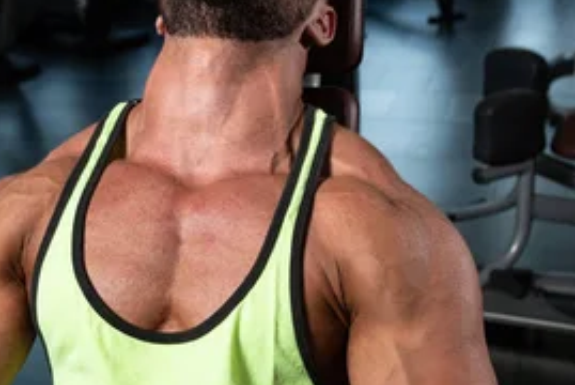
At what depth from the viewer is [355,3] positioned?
116 centimetres

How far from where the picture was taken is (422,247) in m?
0.91

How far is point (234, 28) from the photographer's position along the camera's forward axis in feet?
3.27

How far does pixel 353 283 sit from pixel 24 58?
13.7ft

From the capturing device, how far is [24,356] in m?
1.02

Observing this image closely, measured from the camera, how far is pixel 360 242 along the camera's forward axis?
2.96 feet

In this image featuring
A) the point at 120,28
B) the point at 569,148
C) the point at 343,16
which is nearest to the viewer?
the point at 343,16

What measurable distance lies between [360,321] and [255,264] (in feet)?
0.33

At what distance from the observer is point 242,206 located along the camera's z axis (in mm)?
956

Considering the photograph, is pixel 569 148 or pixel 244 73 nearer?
pixel 244 73

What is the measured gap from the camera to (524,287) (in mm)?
2368

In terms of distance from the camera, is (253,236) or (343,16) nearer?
(253,236)

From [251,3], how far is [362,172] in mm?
183

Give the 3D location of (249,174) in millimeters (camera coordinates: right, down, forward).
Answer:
(-35, -16, 989)

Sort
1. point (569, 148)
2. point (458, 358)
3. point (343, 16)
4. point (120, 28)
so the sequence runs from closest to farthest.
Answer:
point (458, 358) < point (343, 16) < point (569, 148) < point (120, 28)

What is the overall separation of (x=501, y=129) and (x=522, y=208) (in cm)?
27

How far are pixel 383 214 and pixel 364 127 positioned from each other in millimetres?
2920

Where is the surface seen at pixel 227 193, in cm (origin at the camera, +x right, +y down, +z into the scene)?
(-5, 0, 97)

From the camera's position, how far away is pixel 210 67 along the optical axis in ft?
3.29

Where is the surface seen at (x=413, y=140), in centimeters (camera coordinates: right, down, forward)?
(42, -17, 359)

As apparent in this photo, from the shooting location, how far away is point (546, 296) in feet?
7.73

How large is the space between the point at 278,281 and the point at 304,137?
0.18m

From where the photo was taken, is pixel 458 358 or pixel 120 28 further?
pixel 120 28
